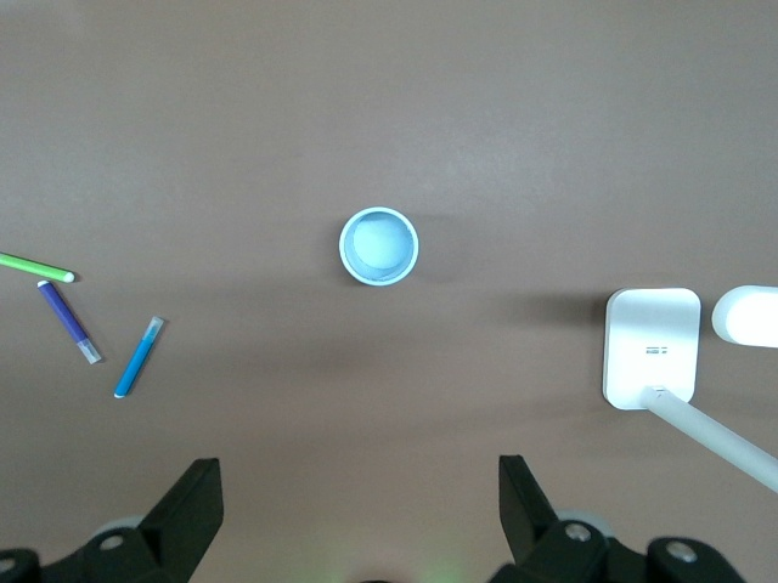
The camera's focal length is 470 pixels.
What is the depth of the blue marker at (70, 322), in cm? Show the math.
True span ≈ 13.2 cm
Edges: (42, 280), (96, 361)
Apparent span = √((96 - 42)² + (361 - 280)²) = 97 px
Distance from the camera = focal length · true span / apparent span = 470 · 13.2 / 97 = 64.0 cm
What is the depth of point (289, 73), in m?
0.599
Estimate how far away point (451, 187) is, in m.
0.617
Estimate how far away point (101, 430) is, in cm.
68.8
